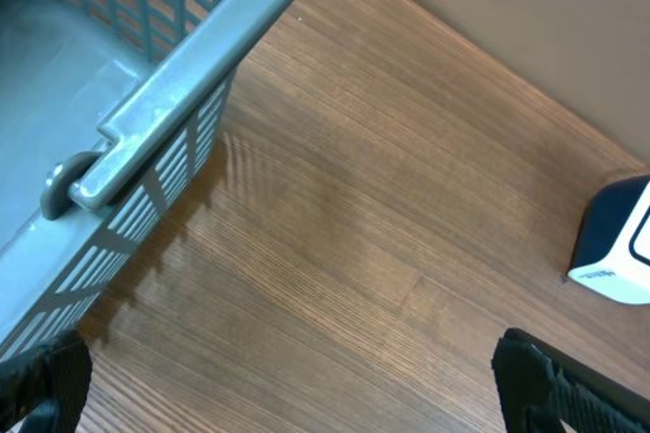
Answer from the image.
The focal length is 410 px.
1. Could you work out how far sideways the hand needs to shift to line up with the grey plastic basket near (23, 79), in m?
left: 0.239
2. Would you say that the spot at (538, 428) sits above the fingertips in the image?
no
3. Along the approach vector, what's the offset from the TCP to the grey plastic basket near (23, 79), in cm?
30.0
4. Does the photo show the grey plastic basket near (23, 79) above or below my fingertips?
above
